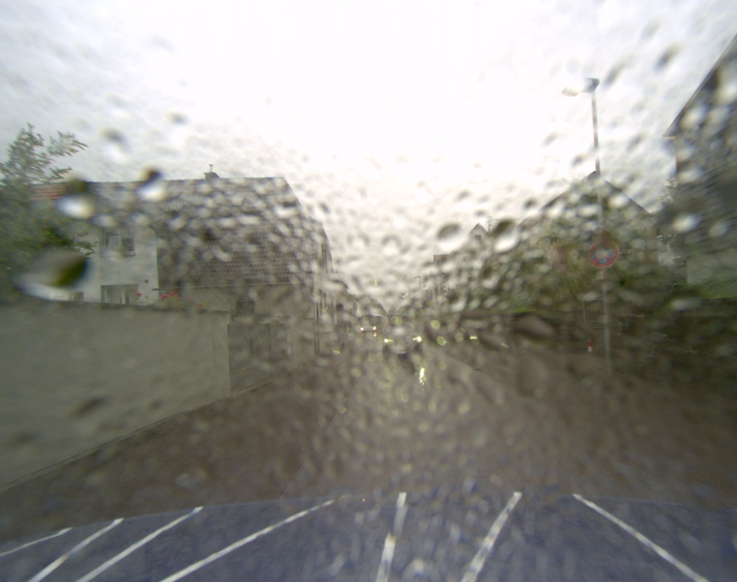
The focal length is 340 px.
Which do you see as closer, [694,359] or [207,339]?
[694,359]

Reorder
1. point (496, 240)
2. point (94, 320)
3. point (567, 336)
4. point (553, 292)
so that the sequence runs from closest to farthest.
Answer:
point (94, 320) → point (567, 336) → point (553, 292) → point (496, 240)

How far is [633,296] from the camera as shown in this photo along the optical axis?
1137 centimetres

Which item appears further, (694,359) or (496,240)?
(496,240)

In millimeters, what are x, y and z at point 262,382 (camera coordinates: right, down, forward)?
(-2747, 2447, 9168)

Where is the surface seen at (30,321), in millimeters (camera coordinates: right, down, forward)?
(-3422, 341, 3876)

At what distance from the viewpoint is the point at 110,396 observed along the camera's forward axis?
4632mm

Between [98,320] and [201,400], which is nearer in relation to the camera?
[98,320]

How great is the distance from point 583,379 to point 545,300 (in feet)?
25.4

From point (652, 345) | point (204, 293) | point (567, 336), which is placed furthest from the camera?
point (204, 293)

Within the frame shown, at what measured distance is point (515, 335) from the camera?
1309 cm

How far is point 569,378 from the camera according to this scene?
7.15m

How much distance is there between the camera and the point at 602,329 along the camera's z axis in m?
11.3

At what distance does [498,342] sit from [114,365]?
13.8 meters

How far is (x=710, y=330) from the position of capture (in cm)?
454

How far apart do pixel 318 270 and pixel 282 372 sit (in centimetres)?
669

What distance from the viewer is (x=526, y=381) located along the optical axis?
24.5 ft

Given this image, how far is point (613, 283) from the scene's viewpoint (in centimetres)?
1160

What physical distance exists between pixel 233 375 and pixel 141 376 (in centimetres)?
275

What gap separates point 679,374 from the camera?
500 cm

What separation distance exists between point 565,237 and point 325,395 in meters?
13.7

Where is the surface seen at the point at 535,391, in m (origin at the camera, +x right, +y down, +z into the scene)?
(3.38, 2.02, 6.38)

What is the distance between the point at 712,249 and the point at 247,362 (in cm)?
1013
